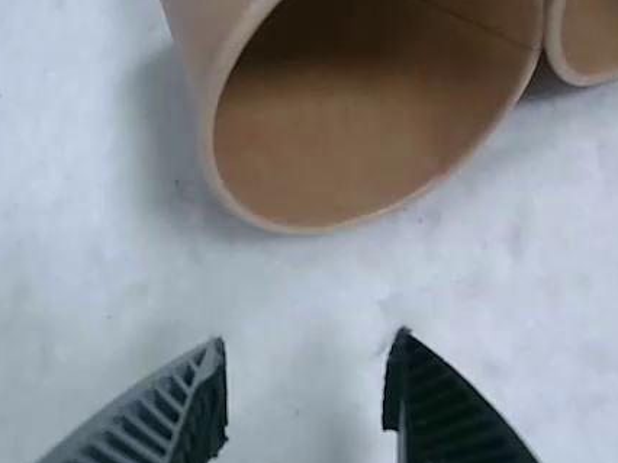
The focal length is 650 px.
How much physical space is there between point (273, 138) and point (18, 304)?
3.25 inches

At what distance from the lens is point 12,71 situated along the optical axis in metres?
0.204

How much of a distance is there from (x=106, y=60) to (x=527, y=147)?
12.3 centimetres

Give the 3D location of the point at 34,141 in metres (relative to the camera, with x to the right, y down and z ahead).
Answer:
(-0.083, -0.027, 0.192)

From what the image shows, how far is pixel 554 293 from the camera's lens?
5.77 inches

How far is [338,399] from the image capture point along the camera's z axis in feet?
0.485

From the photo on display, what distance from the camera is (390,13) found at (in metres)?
0.175

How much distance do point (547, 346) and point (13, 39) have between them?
0.183 metres

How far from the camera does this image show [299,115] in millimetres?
175

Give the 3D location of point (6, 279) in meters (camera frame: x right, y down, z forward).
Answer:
(-0.084, 0.013, 0.178)

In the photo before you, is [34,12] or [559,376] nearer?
[559,376]

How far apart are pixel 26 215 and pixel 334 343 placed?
0.318 ft

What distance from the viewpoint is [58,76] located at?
0.651 ft

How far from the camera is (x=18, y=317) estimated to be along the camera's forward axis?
0.173 m

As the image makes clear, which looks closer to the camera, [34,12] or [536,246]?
[536,246]

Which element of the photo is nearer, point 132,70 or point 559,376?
point 559,376

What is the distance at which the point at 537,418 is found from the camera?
0.452 feet

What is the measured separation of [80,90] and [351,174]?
0.293 ft

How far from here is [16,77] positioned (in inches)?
7.99

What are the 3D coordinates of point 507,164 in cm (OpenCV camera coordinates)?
(4.6, -1.6, 15.7)

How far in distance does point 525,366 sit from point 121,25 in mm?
150
